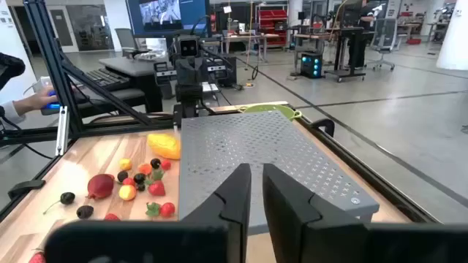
### wrist camera: gripper needs up or down to point at the strawberry seen at (156, 190)? Answer in a sentence.
The gripper, to aim squarely at the strawberry seen at (156, 190), must move in the image down.

### Looking at the image, how far left or right of the fingertips is the strawberry seen at (156, 190)? Answer in a sentence.
For the fingers to line up with the strawberry seen at (156, 190), the hand should shift 17.0 cm to the left.

### How much farther forward along the gripper's pointing direction is the small orange-yellow fruit seen at (127, 192) than the fingertips? Answer in a sentence.
Measured along the approach axis, the fingertips are short of the small orange-yellow fruit seen at (127, 192) by 30.5 cm.

### Left or right: which way must the jaws travel to line up with the small orange-yellow fruit seen at (127, 192)? Answer in a sentence.
For alignment with the small orange-yellow fruit seen at (127, 192), the direction of travel is left.

